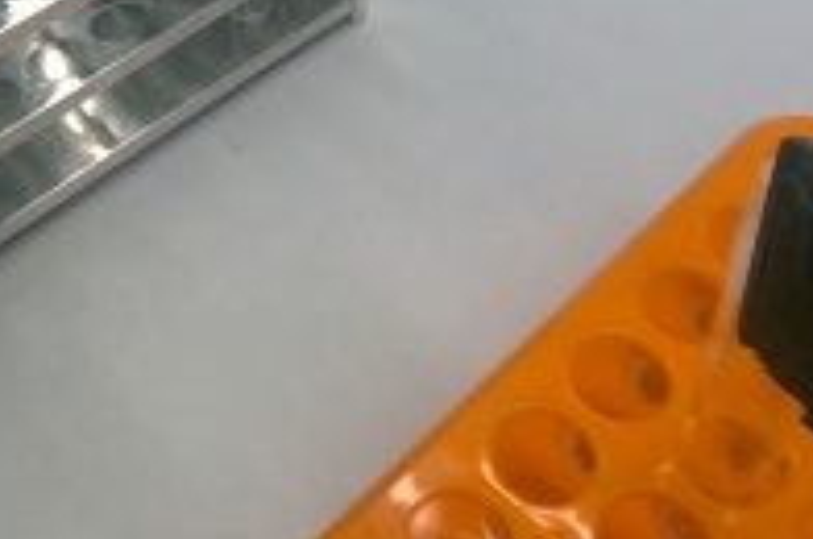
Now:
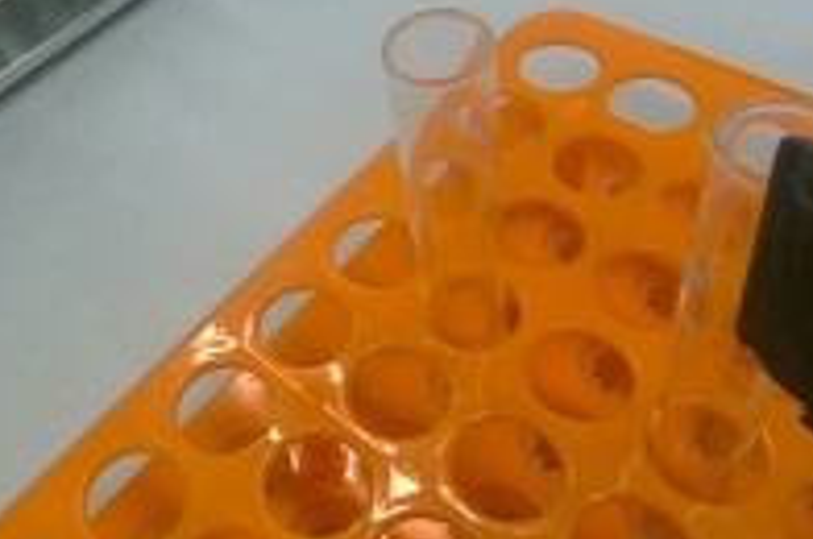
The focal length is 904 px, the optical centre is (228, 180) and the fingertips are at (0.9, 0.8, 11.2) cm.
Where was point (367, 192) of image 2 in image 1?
[604, 306]
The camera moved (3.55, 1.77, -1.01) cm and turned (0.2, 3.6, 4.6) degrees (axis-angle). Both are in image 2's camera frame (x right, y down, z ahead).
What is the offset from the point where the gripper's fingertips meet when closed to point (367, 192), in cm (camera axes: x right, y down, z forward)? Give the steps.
In image 1: (604, 306)
Lens distortion: small
Corrected for the turn = (604, 306) rotated by (-0.2, -3.6, -4.6) degrees = (548, 279)
Parallax in x = 548 − 367 = 181 px
Pixels from centre = 548 − 228 = 320 px
Depth = (focal length × move right − pixels from centre × move ahead) ÷ parallax = (904 × 3.55 − 320 × (-1.01)) ÷ 181 = (3209.2 − (-323.2)) ÷ 181 = 3532.4 ÷ 181 = 19.5 cm
Right of the camera = (x − centre x) × depth ÷ focal length = (367 − 228) × 19.5 ÷ 904 = 3.0 cm
Down from the camera = (y − centre y) × depth ÷ focal length = (192 − 180) × 19.5 ÷ 904 = 0.3 cm
From the fingertips = (right, down, depth) − fingertips = (3.0, 0.3, 19.5) − (0.9, 0.8, 11.2) = (2.1, -0.5, 8.3) cm
Between the fingers? no
